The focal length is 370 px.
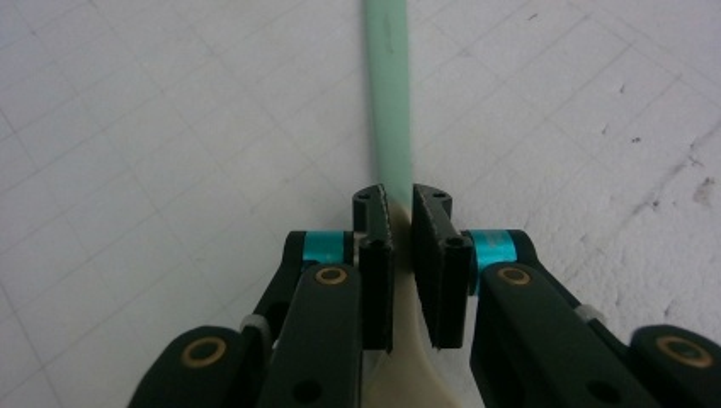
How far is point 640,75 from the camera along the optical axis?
132mm

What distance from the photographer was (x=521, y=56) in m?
0.135

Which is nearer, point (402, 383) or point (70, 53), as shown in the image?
point (402, 383)

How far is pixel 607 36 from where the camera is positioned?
0.138m

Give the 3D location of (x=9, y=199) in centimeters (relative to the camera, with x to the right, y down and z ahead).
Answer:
(-11.3, -0.1, 11.9)

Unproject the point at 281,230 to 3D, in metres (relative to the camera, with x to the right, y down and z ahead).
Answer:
(-0.024, 0.008, 0.114)

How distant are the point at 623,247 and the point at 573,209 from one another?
1.7 centimetres

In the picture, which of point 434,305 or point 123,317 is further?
point 123,317

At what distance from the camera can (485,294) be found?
67 millimetres

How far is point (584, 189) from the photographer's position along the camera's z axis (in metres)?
0.117

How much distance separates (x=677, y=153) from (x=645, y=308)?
0.055 meters

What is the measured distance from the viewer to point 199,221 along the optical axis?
11.5 cm

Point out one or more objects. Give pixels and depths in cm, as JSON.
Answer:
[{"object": "pale green handle", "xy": [390, 102], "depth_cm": 12.9}]

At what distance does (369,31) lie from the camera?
0.139m

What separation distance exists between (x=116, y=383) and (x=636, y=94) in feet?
0.618

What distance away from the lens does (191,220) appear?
0.115 metres

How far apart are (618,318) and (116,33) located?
19.8 centimetres

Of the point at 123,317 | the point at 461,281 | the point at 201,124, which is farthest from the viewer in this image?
the point at 201,124
